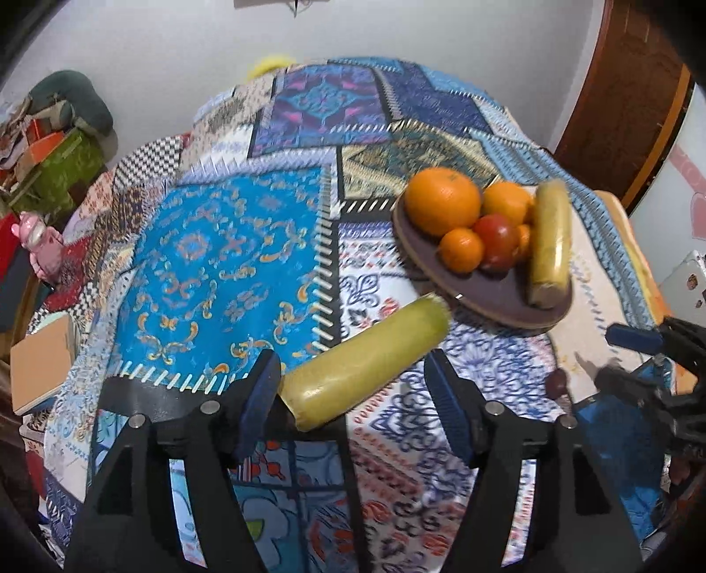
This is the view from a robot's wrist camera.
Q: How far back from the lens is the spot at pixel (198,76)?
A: The camera is 0.799 m from the spot at pixel (198,76).
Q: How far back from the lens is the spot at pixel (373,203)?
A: The camera is 0.252 m from the spot at pixel (373,203).
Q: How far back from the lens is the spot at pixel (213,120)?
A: The camera is 0.431 m from the spot at pixel (213,120).
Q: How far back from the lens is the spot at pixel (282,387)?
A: The camera is 0.125 m from the spot at pixel (282,387).
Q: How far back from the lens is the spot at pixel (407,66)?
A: The camera is 0.486 m from the spot at pixel (407,66).
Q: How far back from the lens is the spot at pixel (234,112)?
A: The camera is 0.408 m from the spot at pixel (234,112).
